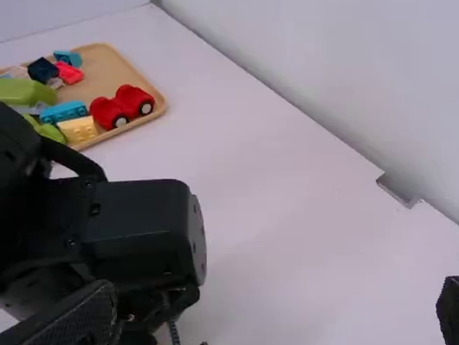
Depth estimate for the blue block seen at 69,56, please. 616 mm
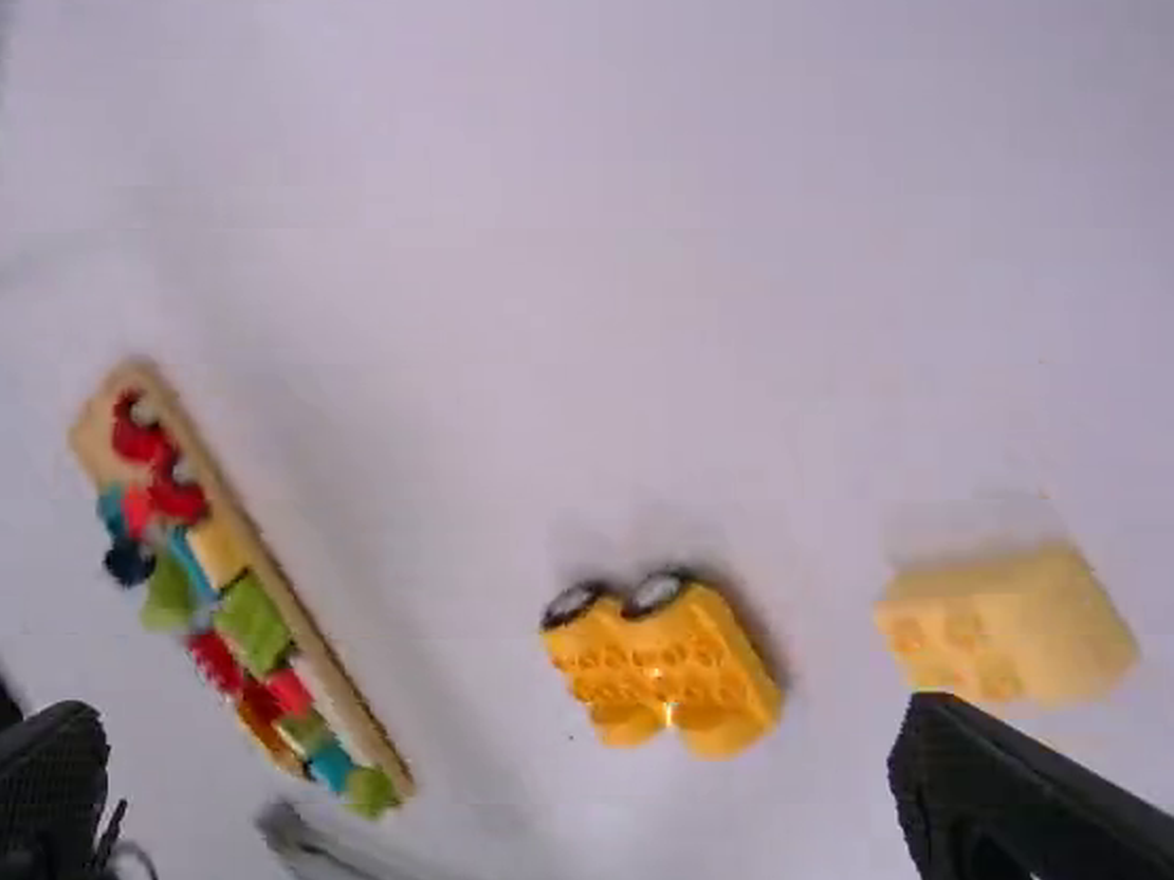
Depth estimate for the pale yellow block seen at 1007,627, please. 205 mm
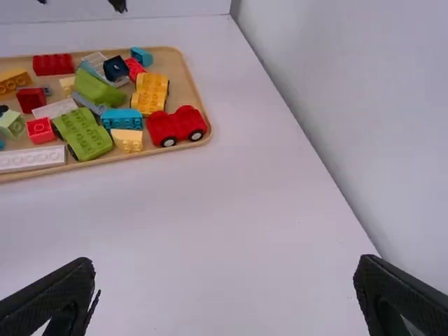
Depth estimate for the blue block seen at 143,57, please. 537 mm
